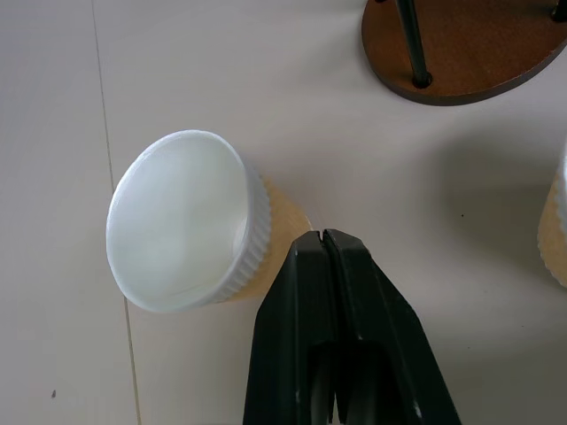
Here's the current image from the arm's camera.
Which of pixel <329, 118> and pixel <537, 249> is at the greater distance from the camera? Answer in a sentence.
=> Pixel <329, 118> is deeper.
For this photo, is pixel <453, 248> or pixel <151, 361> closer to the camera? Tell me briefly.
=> Going with pixel <453, 248>.
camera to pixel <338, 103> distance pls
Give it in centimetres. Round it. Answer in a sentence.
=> I'd estimate 21 cm.
